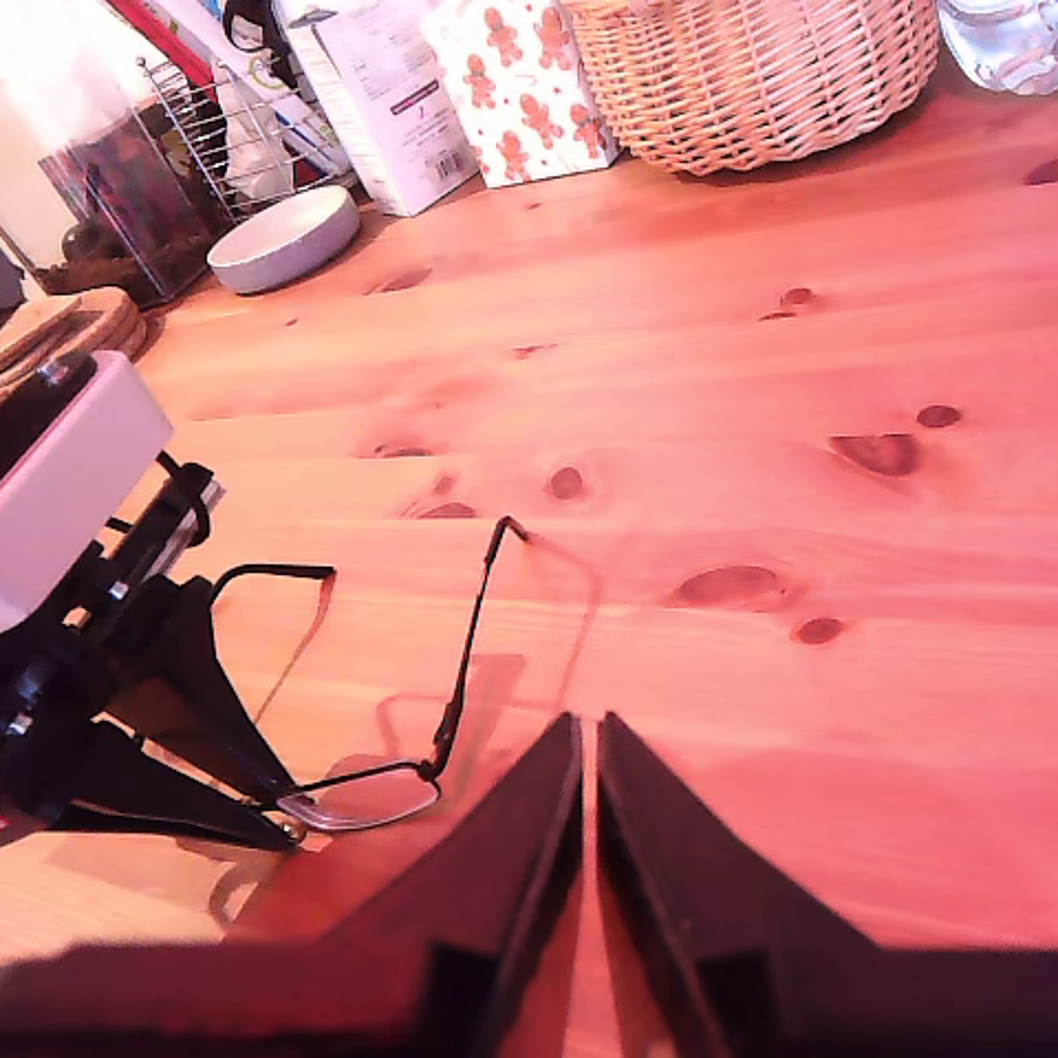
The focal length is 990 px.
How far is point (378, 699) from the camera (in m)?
0.365
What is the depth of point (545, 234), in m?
0.662
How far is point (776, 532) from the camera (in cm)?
35.4
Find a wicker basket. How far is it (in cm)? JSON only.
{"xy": [706, 87], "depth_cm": 56.0}
